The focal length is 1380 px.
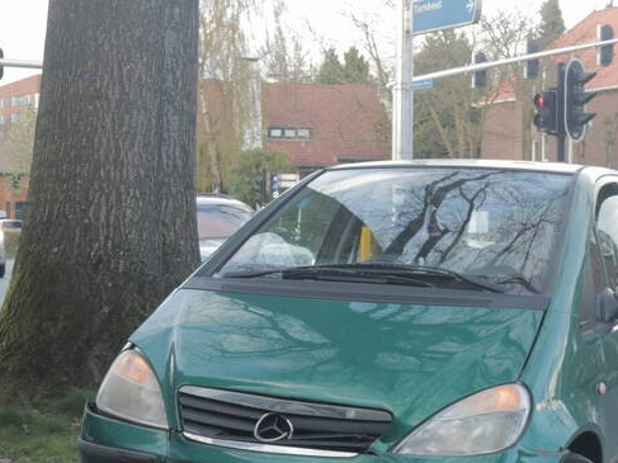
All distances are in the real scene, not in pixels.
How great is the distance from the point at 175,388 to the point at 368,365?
0.67 metres

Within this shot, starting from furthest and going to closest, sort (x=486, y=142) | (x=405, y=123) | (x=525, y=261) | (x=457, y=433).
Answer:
(x=486, y=142) > (x=405, y=123) > (x=525, y=261) > (x=457, y=433)

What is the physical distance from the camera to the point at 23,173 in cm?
7599

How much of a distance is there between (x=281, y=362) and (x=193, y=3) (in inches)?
163

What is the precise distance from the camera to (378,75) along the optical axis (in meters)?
48.2

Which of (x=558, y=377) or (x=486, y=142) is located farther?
(x=486, y=142)

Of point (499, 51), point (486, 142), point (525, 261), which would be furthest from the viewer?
point (486, 142)

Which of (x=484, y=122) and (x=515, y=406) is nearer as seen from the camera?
(x=515, y=406)

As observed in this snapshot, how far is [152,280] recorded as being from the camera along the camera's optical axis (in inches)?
318

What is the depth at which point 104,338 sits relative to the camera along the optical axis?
793cm

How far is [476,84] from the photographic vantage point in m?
37.0

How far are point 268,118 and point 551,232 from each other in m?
50.1

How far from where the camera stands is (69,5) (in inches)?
322

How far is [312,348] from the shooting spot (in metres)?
4.75

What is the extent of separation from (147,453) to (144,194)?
3.57 meters

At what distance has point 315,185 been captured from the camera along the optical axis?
20.1 ft

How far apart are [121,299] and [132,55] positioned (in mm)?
1433

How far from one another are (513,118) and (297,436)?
60623 millimetres

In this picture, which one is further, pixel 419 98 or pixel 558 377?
pixel 419 98

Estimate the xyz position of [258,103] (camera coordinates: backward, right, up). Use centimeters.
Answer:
(-5382, -197, 495)

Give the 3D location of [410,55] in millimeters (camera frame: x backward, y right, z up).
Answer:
(-19870, 1422, 2485)

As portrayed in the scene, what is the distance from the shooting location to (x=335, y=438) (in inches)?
175

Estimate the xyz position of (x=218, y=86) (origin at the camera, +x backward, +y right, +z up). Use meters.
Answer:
(-53.01, -3.44, 5.52)
